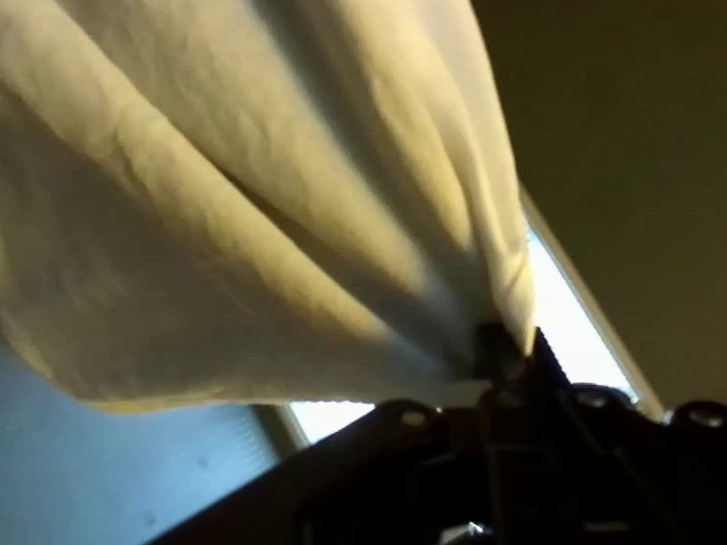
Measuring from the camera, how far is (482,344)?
155mm

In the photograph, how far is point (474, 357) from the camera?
0.159 meters

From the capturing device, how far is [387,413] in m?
0.119

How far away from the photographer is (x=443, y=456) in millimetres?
119

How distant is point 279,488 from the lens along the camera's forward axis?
0.331 ft

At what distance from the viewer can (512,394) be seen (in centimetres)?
12.8

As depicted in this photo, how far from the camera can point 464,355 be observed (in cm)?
16.9

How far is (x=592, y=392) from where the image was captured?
128 mm

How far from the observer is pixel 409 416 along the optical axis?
0.118m

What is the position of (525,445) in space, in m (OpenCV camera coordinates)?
(0.025, 0.027, 0.107)
